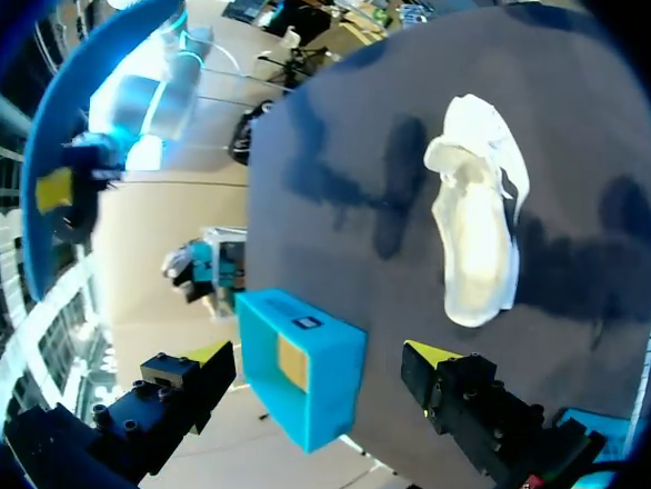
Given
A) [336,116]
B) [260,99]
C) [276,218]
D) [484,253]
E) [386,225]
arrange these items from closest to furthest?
[484,253]
[386,225]
[336,116]
[276,218]
[260,99]

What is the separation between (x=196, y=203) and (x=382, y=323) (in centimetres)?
211.9

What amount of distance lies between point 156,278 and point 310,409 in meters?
2.285

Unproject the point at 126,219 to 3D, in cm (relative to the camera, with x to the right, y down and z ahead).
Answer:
(-180.3, -25.6, 155.8)

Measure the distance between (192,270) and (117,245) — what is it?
943 millimetres

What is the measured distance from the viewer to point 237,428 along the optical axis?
1437mm

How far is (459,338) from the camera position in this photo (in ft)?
0.953

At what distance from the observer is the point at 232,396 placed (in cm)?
182.2

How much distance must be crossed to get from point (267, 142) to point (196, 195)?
1530mm

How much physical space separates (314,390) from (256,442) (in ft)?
5.632

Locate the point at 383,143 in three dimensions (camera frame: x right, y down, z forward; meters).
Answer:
(0.108, -0.187, 0.399)

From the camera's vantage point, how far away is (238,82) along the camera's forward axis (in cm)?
171.8

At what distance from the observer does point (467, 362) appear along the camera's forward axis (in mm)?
64

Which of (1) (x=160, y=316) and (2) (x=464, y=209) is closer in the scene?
(2) (x=464, y=209)

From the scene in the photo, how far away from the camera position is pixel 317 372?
0.359 m

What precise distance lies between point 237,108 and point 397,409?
2.379m

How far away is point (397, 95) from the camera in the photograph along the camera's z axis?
364 mm

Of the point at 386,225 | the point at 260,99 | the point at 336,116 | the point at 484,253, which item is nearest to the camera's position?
the point at 484,253

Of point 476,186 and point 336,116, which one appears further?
point 336,116

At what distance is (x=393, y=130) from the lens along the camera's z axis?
37.9 cm

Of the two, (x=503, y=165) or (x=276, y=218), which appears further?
(x=276, y=218)

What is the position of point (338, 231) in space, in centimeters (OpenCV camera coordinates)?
(2.7, -2.7, 50.2)

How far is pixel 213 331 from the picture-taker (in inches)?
91.67
